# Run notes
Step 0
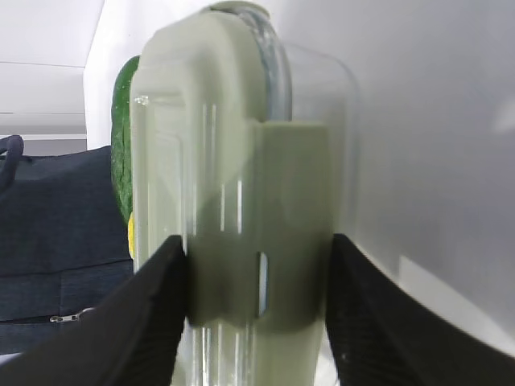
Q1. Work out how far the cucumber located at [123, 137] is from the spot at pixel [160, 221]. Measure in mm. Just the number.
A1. 217

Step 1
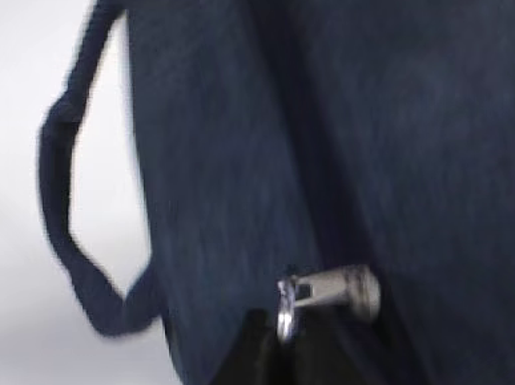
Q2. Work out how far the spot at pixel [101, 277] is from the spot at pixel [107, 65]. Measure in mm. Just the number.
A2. 140

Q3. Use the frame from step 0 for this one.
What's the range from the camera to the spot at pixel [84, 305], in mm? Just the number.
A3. 393

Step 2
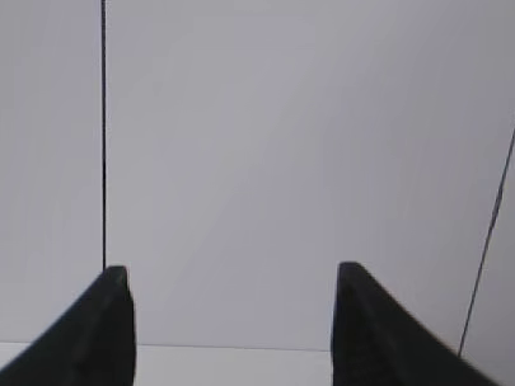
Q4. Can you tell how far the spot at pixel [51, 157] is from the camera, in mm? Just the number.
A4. 591

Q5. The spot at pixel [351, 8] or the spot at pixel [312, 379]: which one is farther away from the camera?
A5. spot at pixel [312, 379]

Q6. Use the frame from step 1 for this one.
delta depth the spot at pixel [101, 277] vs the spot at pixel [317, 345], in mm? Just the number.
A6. 265

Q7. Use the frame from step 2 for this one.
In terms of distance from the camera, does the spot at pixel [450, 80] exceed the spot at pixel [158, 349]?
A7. No.

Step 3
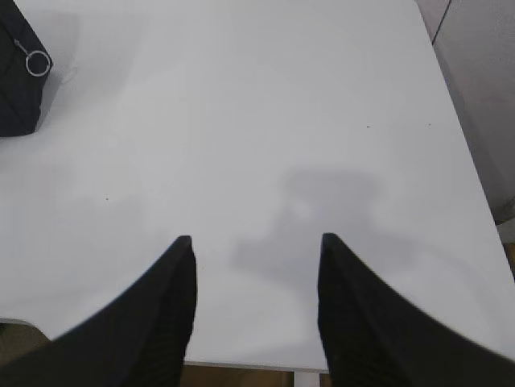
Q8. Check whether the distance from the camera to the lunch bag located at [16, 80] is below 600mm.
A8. Yes.

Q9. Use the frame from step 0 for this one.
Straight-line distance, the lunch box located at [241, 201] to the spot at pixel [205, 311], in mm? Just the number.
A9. 36

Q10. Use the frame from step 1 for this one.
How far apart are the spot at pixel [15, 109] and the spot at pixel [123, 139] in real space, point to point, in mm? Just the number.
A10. 73

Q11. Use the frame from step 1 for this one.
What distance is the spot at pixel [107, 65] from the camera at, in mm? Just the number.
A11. 421

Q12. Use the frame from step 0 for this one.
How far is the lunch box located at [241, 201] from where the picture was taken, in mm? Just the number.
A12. 93

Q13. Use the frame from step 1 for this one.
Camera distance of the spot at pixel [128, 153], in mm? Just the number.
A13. 395

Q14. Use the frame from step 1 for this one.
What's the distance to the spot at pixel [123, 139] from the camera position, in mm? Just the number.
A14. 399

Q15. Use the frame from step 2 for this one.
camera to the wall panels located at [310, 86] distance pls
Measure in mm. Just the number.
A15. 577

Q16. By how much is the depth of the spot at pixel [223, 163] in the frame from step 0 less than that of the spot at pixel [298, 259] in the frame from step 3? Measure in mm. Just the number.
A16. 283

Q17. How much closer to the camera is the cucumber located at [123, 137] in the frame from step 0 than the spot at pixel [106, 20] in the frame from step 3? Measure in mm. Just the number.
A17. 267

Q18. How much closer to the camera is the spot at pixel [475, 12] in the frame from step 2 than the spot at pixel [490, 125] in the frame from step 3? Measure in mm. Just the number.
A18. 275

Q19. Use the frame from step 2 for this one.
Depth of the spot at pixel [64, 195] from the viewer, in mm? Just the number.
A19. 609

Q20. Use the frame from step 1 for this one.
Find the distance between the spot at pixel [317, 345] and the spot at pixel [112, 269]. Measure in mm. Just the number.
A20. 283

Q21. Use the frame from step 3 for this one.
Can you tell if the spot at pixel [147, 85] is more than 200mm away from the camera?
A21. Yes.

